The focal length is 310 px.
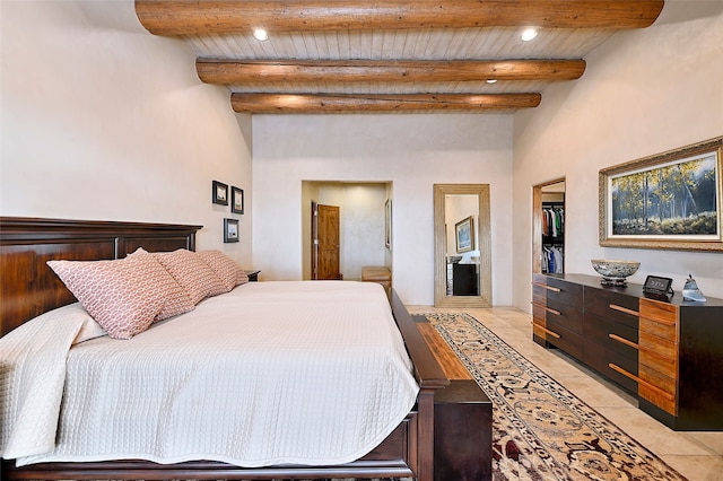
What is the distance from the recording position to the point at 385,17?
2.46 meters

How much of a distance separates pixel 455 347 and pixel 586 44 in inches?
131

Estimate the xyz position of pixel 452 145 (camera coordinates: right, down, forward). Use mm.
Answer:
(1440, -1511, 4859)

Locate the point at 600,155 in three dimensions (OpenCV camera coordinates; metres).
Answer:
(2.37, -0.85, 3.04)

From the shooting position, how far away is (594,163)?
3117mm

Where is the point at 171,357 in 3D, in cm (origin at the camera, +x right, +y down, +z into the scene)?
(-76, 47, 123)

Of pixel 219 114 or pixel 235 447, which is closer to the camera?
pixel 235 447

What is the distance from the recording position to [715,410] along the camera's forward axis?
5.86 ft

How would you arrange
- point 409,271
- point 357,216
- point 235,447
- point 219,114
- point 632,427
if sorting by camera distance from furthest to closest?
1. point 357,216
2. point 409,271
3. point 219,114
4. point 632,427
5. point 235,447

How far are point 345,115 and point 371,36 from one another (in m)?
1.78

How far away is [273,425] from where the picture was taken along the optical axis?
121 cm

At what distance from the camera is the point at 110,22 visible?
2.10 meters

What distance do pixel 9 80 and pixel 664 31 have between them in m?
4.24

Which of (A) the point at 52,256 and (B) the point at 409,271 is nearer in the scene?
(A) the point at 52,256

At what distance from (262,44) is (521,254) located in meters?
4.32

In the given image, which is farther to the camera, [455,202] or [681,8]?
[455,202]

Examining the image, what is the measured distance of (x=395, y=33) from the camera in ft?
9.80

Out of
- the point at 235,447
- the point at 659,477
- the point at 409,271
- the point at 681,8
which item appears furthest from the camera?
the point at 409,271

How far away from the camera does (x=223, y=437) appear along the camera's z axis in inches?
47.7

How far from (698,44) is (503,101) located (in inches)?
85.2

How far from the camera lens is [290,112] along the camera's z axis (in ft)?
14.6

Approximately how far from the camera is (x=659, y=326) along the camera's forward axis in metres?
1.89

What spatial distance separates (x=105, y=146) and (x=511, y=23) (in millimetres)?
3191
